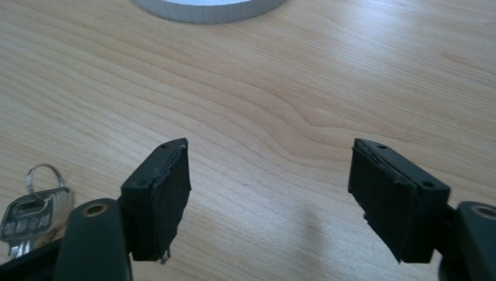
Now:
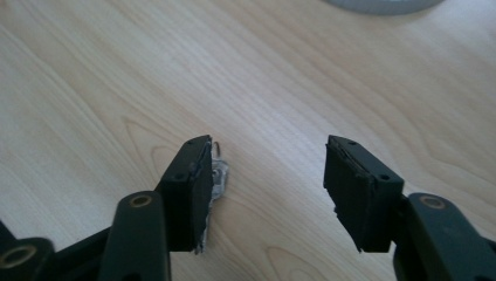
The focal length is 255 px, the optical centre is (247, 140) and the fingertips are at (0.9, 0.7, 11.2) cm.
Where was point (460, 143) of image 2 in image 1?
[334, 105]
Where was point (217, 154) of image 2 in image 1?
[59, 183]
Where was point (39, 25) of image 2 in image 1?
out of view
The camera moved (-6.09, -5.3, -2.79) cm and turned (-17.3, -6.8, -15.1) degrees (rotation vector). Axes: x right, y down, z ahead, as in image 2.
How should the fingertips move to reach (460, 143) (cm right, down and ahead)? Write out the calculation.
In image 1: (334, 105)
Lens distortion: small
Corrected for the turn = (334, 105) rotated by (17.3, 6.8, 15.1) degrees = (396, 50)
Disparity in y = 50 − 143 = -93 px
Pixels from centre = 50 − 140 = -90 px
Depth = (focal length × move down − pixels from centre × move ahead) ÷ disparity = (255 × (-5.3) − (-90) × (-2.79)) ÷ (-93) = (-1351.5 − 251.1) ÷ (-93) = -1602.6 ÷ (-93) = 17.2 cm
Right of the camera = (x − centre x) × depth ÷ focal length = (460 − 247) × 17.2 ÷ 255 = 14.4 cm
Down from the camera = (y − centre y) × depth ÷ focal length = (143 − 140) × 17.2 ÷ 255 = 0.2 cm
From the fingertips = (right, down, depth) − fingertips = (14.4, 0.2, 17.2) − (0.9, 0.7, 11.2) = (13.5, -0.5, 6.0) cm
Between the fingers? no
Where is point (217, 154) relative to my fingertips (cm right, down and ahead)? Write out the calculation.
In image 1: (59, 183)
Lens distortion: small
Corrected for the turn = (59, 183) rotated by (17.3, 6.8, 15.1) degrees = (104, 62)
Disparity in x = 104 − 217 = -113 px
Pixels from centre = 104 − 247 = -143 px
Depth = (focal length × move right − pixels from centre × move ahead) ÷ disparity = (255 × (-6.09) − (-143) × (-2.79)) ÷ (-113) = (-1552.95 − 398.97) ÷ (-113) = -1951.92 ÷ (-113) = 17.3 cm
Right of the camera = (x − centre x) × depth ÷ focal length = (217 − 247) × 17.3 ÷ 255 = -2.0 cm
Down from the camera = (y − centre y) × depth ÷ focal length = (154 − 140) × 17.3 ÷ 255 = 0.9 cm
From the fingertips = (right, down, depth) − fingertips = (-2.0, 0.9, 17.3) − (0.9, 0.7, 11.2) = (-2.9, 0.2, 6.1) cm
Between the fingers? no
